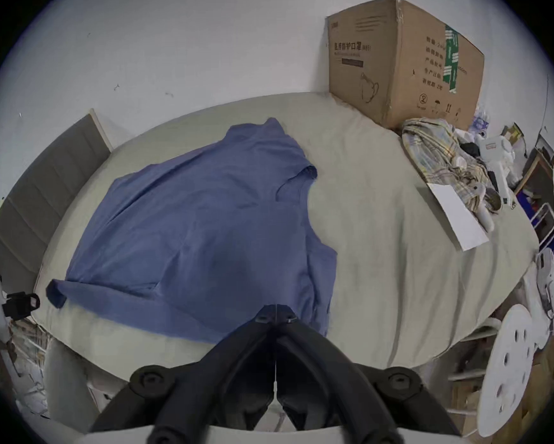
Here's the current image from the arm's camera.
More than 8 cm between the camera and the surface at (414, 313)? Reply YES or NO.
YES.
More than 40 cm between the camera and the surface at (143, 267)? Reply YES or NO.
NO.
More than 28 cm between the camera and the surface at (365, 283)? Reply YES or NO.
NO.
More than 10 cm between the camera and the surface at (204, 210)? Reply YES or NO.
YES.
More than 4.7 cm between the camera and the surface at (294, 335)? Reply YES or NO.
YES.
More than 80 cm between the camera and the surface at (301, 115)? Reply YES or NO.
NO.
